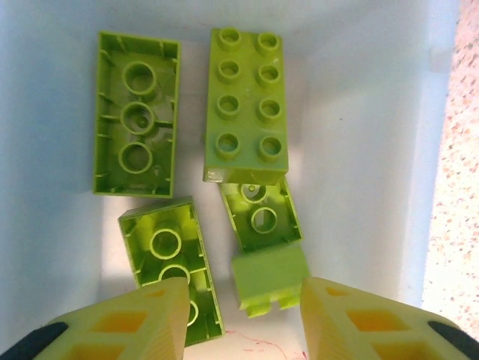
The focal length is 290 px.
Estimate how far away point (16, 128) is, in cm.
7.4
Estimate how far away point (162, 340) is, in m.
0.06
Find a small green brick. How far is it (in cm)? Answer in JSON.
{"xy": [269, 283], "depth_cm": 12.4}
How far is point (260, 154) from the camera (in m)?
0.11
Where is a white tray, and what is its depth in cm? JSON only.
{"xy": [359, 149], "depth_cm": 10.3}
